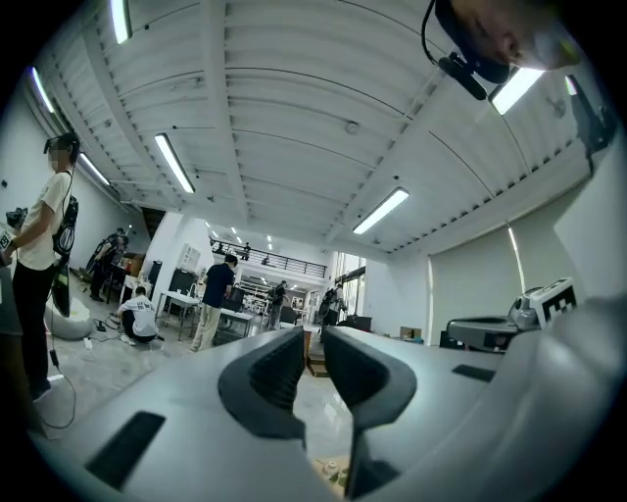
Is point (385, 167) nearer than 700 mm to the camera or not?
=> No.
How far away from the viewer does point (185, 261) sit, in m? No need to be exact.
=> Roughly 3.92 m.
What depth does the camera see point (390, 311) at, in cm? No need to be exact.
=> Roughly 352 cm.
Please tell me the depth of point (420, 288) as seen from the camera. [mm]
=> Roughly 2820 mm.
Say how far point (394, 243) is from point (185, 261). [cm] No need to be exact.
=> Roughly 622 cm.
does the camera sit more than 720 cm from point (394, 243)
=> No.
